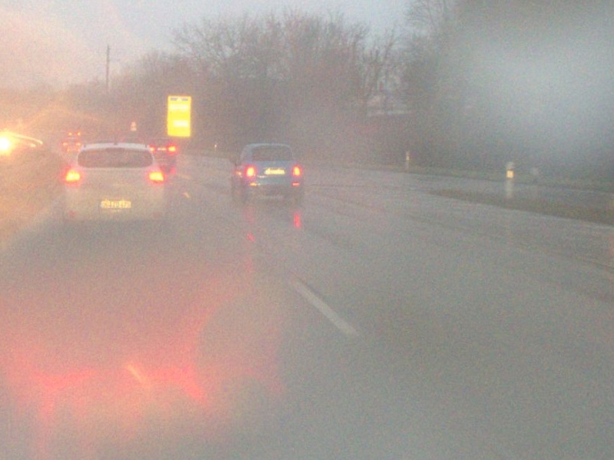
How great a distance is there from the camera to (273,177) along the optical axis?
30820 mm

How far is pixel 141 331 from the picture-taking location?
18.8 meters

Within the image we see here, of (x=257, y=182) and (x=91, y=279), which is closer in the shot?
(x=91, y=279)

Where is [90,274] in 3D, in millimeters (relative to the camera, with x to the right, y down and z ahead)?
(-3290, 657, 18741)

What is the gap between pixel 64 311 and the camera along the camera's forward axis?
18.7 meters

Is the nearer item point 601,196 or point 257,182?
point 601,196

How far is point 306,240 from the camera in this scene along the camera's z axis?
30892 mm

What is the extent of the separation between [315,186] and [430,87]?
44940mm

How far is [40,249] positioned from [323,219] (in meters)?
13.1

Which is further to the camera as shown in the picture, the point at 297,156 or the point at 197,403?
the point at 297,156

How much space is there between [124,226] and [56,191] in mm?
1162

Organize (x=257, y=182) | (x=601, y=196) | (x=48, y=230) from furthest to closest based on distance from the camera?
(x=257, y=182)
(x=601, y=196)
(x=48, y=230)

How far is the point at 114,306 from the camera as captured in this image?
18806 mm

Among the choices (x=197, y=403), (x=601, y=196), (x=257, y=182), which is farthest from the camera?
(x=257, y=182)

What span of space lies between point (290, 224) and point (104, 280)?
1236 cm

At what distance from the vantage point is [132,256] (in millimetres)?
18929

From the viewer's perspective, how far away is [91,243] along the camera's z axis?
61.6ft

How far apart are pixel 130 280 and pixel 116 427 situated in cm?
1235

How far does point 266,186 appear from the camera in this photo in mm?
30766

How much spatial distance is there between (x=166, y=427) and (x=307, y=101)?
2427 cm

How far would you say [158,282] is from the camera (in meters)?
19.0

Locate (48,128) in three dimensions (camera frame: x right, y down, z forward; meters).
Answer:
(-3.95, -1.47, 18.66)

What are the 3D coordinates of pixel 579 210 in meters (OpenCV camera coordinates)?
(5.95, -0.44, 28.03)
